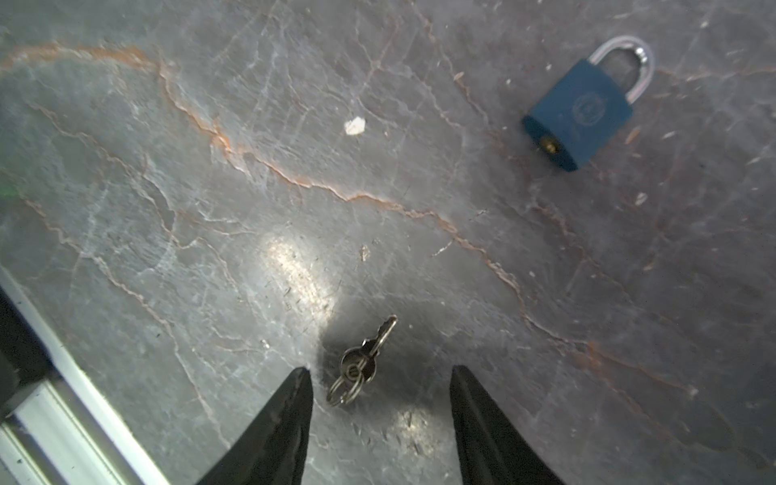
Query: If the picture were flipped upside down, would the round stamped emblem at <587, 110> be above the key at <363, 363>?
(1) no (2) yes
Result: (1)
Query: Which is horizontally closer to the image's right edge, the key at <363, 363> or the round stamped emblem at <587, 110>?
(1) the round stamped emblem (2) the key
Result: (1)
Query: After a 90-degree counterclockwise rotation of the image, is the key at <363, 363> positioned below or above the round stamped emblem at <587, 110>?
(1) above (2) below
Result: (2)
